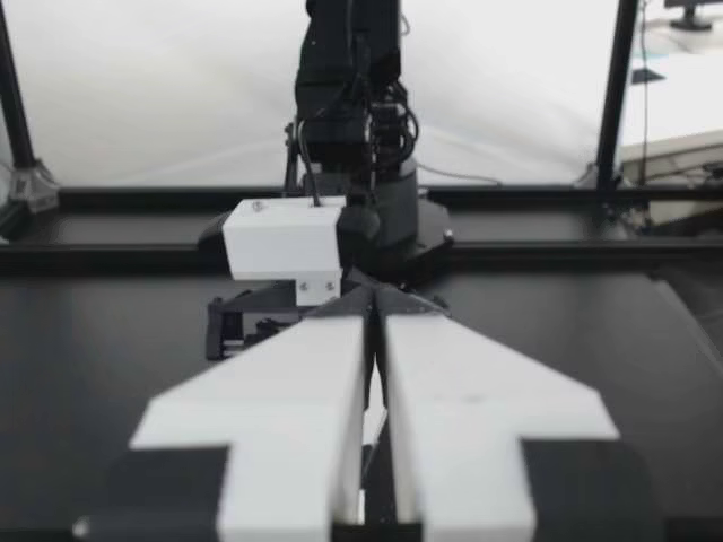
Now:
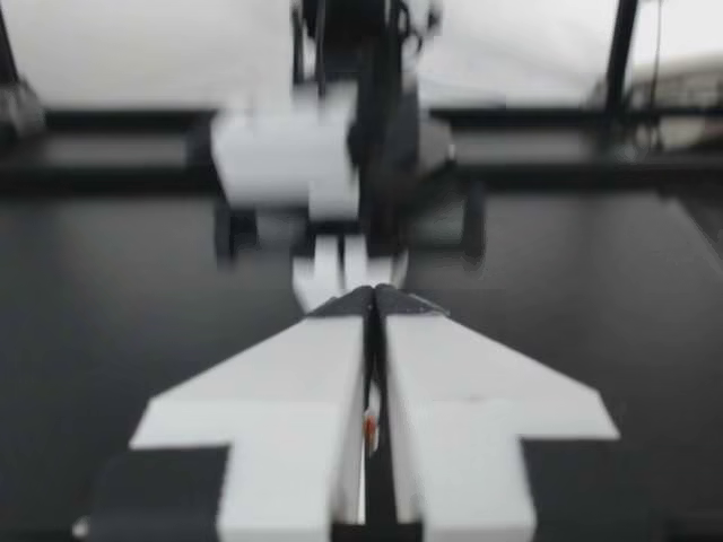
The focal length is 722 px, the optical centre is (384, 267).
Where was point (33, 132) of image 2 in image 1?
[46, 211]
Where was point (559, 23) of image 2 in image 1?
[551, 108]
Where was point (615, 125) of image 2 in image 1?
[606, 209]
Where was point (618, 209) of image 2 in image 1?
[610, 288]
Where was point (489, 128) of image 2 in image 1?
[486, 208]
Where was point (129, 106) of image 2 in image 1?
[139, 187]
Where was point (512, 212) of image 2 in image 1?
[507, 291]
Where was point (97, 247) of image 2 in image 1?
[106, 326]
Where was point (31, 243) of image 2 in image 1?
[42, 321]
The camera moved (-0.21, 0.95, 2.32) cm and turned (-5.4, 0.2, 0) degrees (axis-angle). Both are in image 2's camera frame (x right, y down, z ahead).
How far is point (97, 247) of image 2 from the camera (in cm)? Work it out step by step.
In image 1: (106, 326)
Lens distortion: small
Without the rotation = (106, 326) rotated by (5.4, -0.2, 0) degrees = (104, 258)
Shift in y = 258 - 247 = 11 px
Pixels from centre = 258 - 267 = -9 px
Depth = (focal length * move down - pixels from centre * move ahead) / shift = (722 * 0.95 - (-9) * 2.32) / 11 = (685.9 - (-20.88)) / 11 = 706.78 / 11 = 64.3 cm
